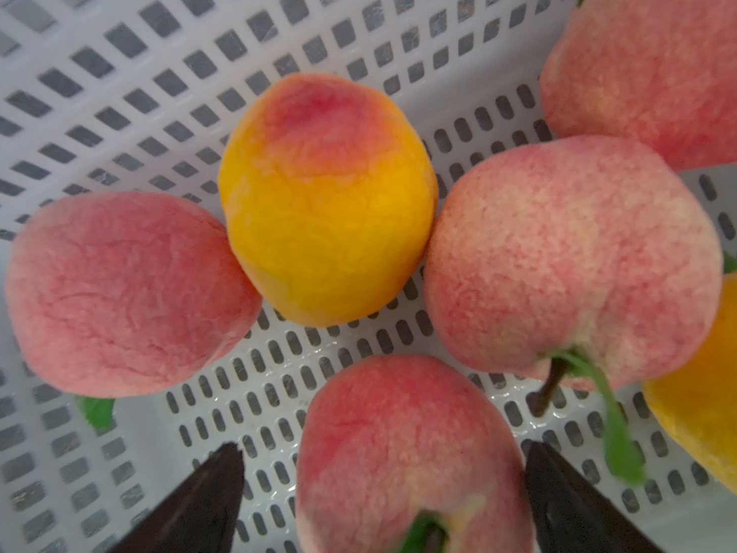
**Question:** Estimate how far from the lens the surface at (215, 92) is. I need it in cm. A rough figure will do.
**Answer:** Its depth is about 11 cm.

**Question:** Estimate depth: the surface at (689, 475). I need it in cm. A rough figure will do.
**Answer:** It's 13 cm away.

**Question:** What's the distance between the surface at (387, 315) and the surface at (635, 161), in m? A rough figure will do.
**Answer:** 0.10 m

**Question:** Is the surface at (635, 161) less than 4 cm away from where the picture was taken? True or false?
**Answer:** false

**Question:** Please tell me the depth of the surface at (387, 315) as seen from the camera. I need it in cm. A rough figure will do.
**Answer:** 15 cm, roughly.

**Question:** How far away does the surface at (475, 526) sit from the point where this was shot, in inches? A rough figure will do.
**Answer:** Estimated at 3 in.

